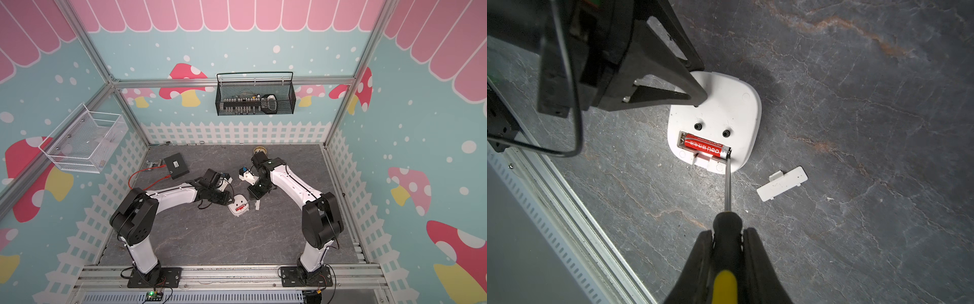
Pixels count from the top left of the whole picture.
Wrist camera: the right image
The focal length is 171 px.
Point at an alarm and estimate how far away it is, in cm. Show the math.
Position in the image: (718, 113)
Opposite edges: (669, 109), (756, 134)
Apparent size = sqrt((756 - 669)^2 + (134 - 109)^2) = 91 px
Physical size: about 9.2 cm
Distance from the camera = focal length * physical size / apparent size = 171 * 9.2 / 91 = 17.3 cm
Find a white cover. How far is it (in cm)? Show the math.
Position in the image: (781, 183)
Opposite edges: (757, 193), (804, 171)
Apparent size = sqrt((804 - 757)^2 + (193 - 171)^2) = 52 px
Physical size: about 5.8 cm
Distance from the camera = focal length * physical size / apparent size = 171 * 5.8 / 52 = 19.1 cm
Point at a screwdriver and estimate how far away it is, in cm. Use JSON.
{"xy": [727, 221], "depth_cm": 8.4}
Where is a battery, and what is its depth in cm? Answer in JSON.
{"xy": [705, 147], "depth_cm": 17.6}
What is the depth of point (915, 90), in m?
0.156
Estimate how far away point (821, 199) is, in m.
0.191
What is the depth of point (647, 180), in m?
0.243
